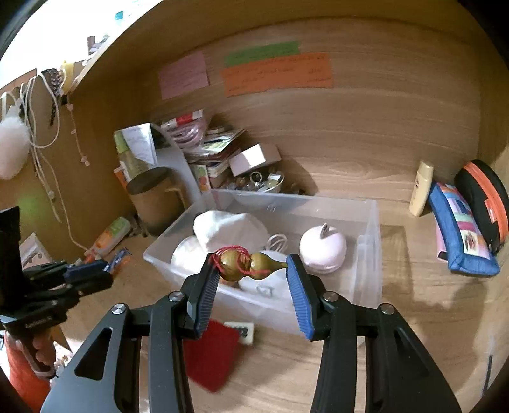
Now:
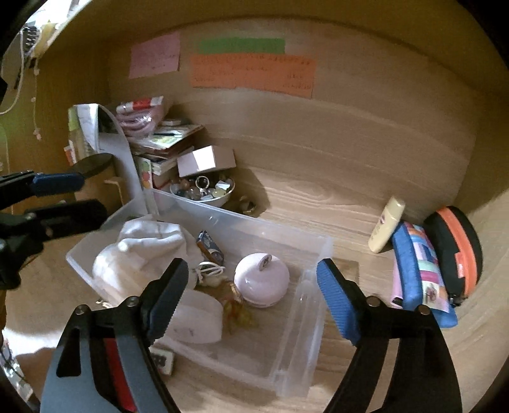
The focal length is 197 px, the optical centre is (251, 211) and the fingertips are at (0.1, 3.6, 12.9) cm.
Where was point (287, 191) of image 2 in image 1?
[330, 173]
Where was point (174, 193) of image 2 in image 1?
[232, 189]
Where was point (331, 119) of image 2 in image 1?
[353, 102]
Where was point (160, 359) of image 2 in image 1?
[243, 331]
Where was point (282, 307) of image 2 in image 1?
[344, 270]
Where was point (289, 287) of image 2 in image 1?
[347, 254]
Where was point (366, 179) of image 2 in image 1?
[395, 149]
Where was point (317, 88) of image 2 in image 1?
[336, 77]
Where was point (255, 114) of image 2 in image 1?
[289, 110]
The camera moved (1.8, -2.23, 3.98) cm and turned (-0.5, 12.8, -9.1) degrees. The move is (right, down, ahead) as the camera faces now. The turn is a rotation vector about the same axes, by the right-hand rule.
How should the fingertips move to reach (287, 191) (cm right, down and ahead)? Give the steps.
Same point in image 1: (330, 173)
Lens distortion: small
Without the rotation = (330, 173) rotated by (0.5, -12.8, 9.1) degrees = (287, 182)
Shift in y = 182 - 191 = -9 px, too small to triangulate
Depth by eye ~ 34.0 cm
Right of the camera = (x - centre x) * depth / focal length = (287 - 251) * 34.0 / 197 = 6.2 cm
Down from the camera = (y - centre y) * depth / focal length = (191 - 211) * 34.0 / 197 = -3.5 cm
From the fingertips = (right, down, depth) - fingertips = (6.2, -3.5, 34.0) - (0.1, 3.6, 12.9) = (6.1, -7.1, 21.1) cm
Between the fingers? no
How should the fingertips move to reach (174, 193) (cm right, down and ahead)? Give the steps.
Same point in image 1: (232, 189)
Lens distortion: too large to triangulate
Depth by eye ~ 29.3 cm
Right of the camera ~ -12.2 cm
Down from the camera ~ -2.8 cm
From the fingertips = (right, down, depth) - fingertips = (-12.2, -2.8, 29.3) - (0.1, 3.6, 12.9) = (-12.3, -6.4, 16.4) cm
Between the fingers? no
